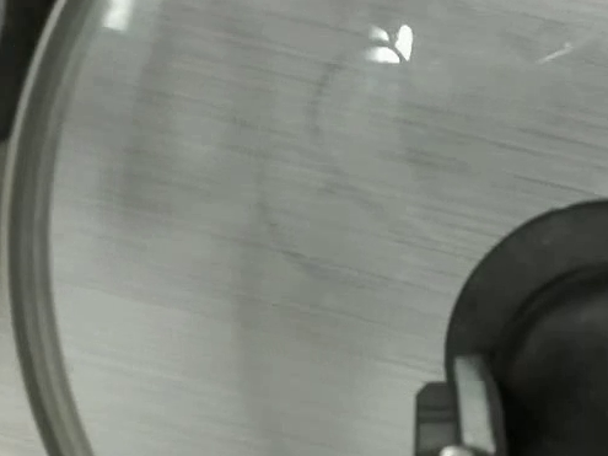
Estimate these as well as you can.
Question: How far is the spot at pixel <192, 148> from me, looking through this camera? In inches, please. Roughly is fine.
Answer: I'd say 12 inches.

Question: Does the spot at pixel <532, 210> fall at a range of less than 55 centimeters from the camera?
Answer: yes

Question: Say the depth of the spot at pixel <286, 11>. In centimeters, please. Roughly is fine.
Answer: About 28 centimeters.

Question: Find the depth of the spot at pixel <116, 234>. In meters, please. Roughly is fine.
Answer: The depth is 0.31 meters.

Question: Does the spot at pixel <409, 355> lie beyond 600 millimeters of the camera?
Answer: no

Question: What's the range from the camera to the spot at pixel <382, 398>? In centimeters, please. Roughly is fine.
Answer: The camera is 30 centimeters from the spot at pixel <382, 398>.

